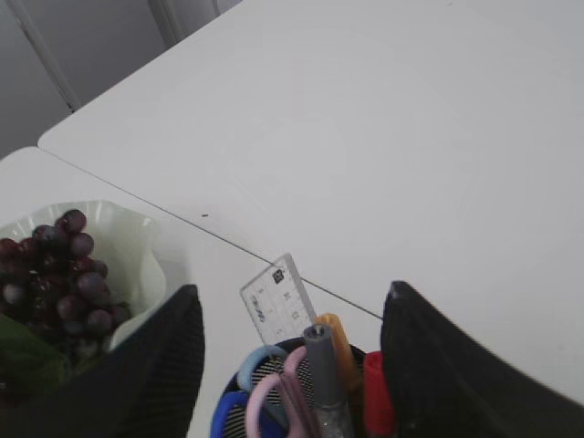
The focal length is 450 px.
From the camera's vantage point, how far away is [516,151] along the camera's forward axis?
41.6 centimetres

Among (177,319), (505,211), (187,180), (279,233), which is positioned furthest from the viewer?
(187,180)

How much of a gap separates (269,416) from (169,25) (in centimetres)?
133.4

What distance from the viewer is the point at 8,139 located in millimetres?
986

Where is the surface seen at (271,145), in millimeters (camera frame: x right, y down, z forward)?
(-26, -64, 506)

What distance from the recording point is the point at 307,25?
2.367ft

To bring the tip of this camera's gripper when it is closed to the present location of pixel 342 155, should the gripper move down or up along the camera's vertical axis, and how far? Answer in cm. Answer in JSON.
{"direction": "up", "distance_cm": 7.4}

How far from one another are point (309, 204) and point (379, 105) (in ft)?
0.556

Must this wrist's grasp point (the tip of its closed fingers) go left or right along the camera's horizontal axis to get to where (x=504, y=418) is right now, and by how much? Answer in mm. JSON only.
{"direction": "right", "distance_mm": 30}

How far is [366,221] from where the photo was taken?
0.394 metres

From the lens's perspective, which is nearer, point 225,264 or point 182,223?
point 225,264

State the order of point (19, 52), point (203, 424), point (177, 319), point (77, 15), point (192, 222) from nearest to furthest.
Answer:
point (177, 319) < point (203, 424) < point (192, 222) < point (19, 52) < point (77, 15)

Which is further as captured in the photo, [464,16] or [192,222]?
[464,16]

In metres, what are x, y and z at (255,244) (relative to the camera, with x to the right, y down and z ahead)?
(-0.035, 0.038, 0.404)

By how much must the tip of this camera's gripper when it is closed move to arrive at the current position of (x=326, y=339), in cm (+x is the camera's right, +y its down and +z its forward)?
(1.4, 2.9, 5.7)

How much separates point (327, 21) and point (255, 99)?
0.225m

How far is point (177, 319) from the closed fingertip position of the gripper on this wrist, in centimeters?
3.4

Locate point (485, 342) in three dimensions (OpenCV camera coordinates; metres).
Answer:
(0.126, 0.092, 0.297)

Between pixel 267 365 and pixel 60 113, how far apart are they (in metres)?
1.036

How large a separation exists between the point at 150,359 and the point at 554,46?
0.596 m

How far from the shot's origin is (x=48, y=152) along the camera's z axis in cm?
60.2

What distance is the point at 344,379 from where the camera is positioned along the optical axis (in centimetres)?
19.3

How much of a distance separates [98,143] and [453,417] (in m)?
0.598

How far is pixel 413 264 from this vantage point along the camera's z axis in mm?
352

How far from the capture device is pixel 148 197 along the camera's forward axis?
48.5cm

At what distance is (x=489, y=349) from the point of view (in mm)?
293

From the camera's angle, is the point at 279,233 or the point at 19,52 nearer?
the point at 279,233
